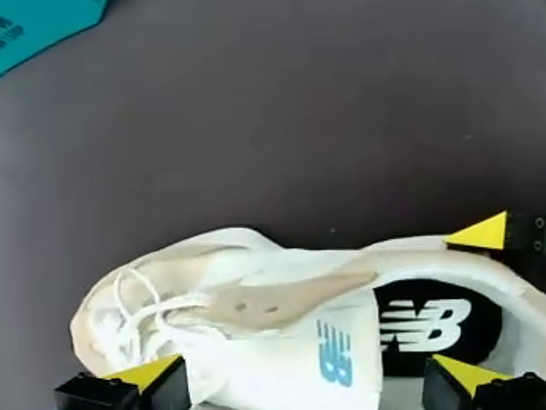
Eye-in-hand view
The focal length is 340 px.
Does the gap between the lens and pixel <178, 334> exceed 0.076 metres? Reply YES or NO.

YES.

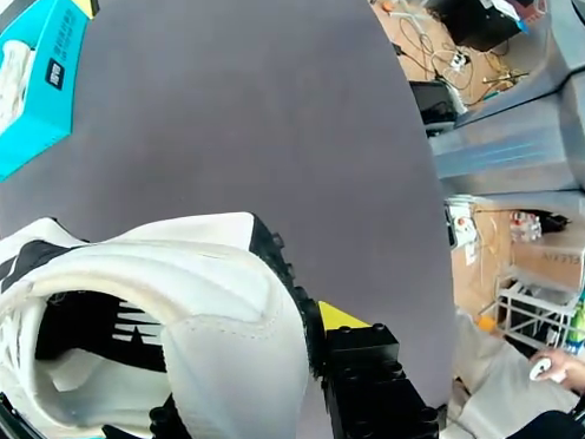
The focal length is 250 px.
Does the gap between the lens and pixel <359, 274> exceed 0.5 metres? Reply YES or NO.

NO.

